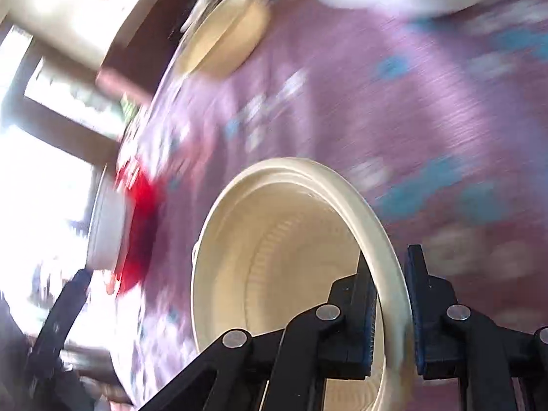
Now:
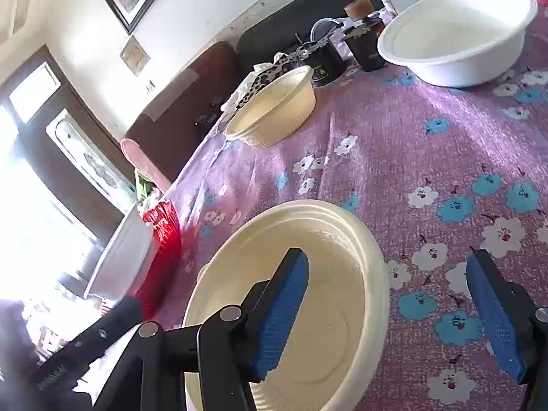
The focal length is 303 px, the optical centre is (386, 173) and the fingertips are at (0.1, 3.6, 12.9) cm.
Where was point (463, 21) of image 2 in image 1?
out of view
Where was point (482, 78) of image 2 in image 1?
[454, 7]
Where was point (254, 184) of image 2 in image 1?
[211, 126]
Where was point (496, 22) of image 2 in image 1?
out of view
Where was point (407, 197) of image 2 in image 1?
[354, 169]
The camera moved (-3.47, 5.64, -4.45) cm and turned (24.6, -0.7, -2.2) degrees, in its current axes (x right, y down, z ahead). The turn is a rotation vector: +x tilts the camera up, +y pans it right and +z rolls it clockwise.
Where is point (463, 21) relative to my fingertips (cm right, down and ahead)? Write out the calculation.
Match in image 1: out of view, so can't triangulate
Depth ≈ 29.0 cm
Right of the camera ≈ 8.3 cm
Down from the camera ≈ -16.4 cm
From the fingertips = (right, down, depth) − fingertips = (8.3, -16.4, 29.0) − (0.1, 3.6, 12.9) = (8.2, -20.0, 16.1) cm
Between the fingers? no
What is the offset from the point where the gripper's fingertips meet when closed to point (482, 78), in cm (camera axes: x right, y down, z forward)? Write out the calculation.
Match in image 1: (454, 7)
Lens distortion: too large to triangulate
Depth ≈ 23.3 cm
Right of the camera ≈ 7.9 cm
Down from the camera ≈ -7.9 cm
From the fingertips = (right, down, depth) − fingertips = (7.9, -7.9, 23.3) − (0.1, 3.6, 12.9) = (7.8, -11.5, 10.4) cm
Between the fingers? no
